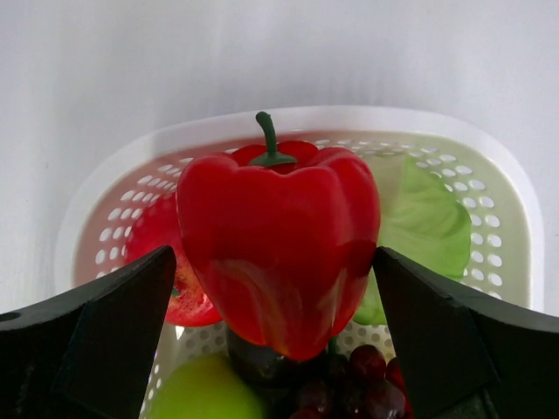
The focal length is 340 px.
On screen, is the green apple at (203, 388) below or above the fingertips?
below
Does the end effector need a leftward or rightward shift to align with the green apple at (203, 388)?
left
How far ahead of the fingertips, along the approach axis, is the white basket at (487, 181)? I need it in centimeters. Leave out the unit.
4.3
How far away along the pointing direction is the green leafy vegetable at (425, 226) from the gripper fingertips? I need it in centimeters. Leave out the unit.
2.1
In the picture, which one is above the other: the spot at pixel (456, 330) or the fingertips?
the fingertips
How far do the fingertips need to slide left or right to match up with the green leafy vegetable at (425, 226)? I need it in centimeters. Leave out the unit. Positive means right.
+7.2
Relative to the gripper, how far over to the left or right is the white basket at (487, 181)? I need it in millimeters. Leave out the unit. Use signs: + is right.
+108
